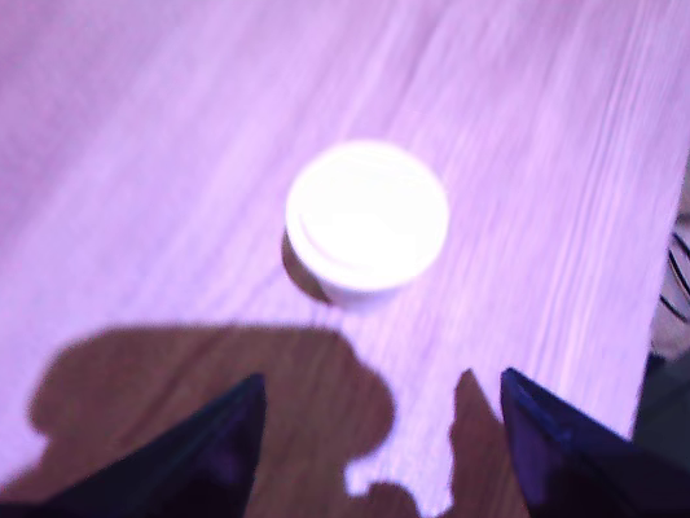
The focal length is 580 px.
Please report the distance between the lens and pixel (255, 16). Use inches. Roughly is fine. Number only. 8
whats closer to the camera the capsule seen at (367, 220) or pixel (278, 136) capsule seen at (367, 220)
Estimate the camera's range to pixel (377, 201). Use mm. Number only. 134
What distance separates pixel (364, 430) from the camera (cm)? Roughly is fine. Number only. 15
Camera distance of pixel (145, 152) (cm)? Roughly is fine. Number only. 19
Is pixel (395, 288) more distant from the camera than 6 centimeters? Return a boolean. True
